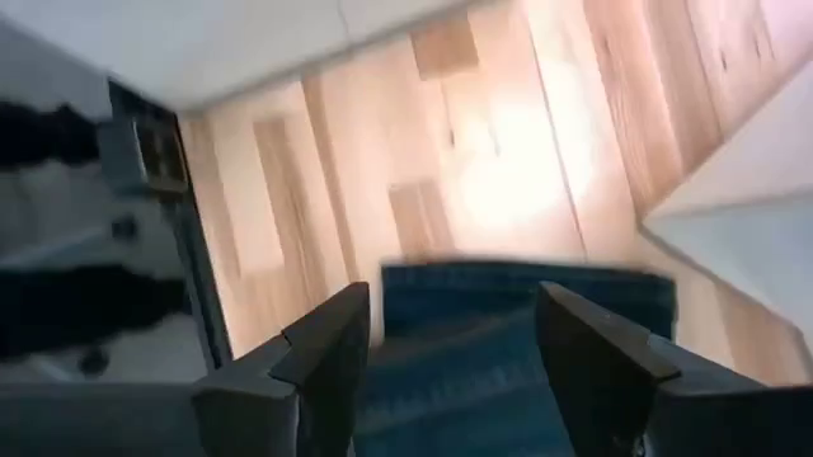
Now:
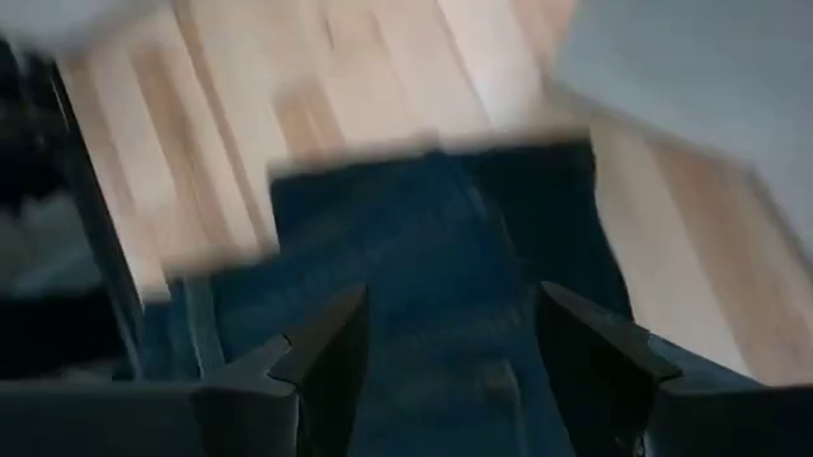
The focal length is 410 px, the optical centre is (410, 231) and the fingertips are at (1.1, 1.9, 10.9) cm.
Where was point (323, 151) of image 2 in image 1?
[434, 253]
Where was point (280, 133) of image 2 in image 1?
[394, 227]
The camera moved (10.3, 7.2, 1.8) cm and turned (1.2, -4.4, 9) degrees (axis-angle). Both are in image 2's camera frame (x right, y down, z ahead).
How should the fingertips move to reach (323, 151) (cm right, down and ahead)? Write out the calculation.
Same point in image 1: (434, 253)
Lens distortion: small
With the camera's turn undone = (434, 253) rotated by (-1.2, 4.4, -9) degrees = (470, 255)
Shift in x = 470 − 323 = 147 px
Pixels from centre = 470 − 410 = 60 px
Depth = (focal length × move right − pixels from centre × move ahead) ÷ shift = (410 × 10.3 − 60 × 1.8) ÷ 147 = (4223 − 108) ÷ 147 = 4115 ÷ 147 = 28.0 cm
Right of the camera = (x − centre x) × depth ÷ focal length = (323 − 410) × 28.0 ÷ 410 = -5.9 cm
Down from the camera = (y − centre y) × depth ÷ focal length = (151 − 231) × 28.0 ÷ 410 = -5.5 cm
Offset = (right, down, depth) − fingertips = (-5.9, -5.5, 28.0) − (1.1, 1.9, 10.9) = (-7.0, -7.4, 17.1) cm
Between the fingers? no
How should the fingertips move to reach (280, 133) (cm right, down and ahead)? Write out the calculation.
Same point in image 1: (394, 227)
Lens distortion: small
With the camera's turn undone = (394, 227) rotated by (-1.2, 4.4, -9) degrees = (426, 236)
Shift in x = 426 − 280 = 146 px
Pixels from centre = 426 − 410 = 16 px
Depth = (focal length × move right − pixels from centre × move ahead) ÷ shift = (410 × 10.3 − 16 × 1.8) ÷ 146 = (4223 − 28.8) ÷ 146 = 4194.2 ÷ 146 = 28.7 cm
Right of the camera = (x − centre x) × depth ÷ focal length = (280 − 410) × 28.7 ÷ 410 = -9.1 cm
Down from the camera = (y − centre y) × depth ÷ focal length = (133 − 231) × 28.7 ÷ 410 = -6.9 cm
Offset = (right, down, depth) − fingertips = (-9.1, -6.9, 28.7) − (1.1, 1.9, 10.9) = (-10.2, -8.8, 17.8) cm
Between the fingers? no
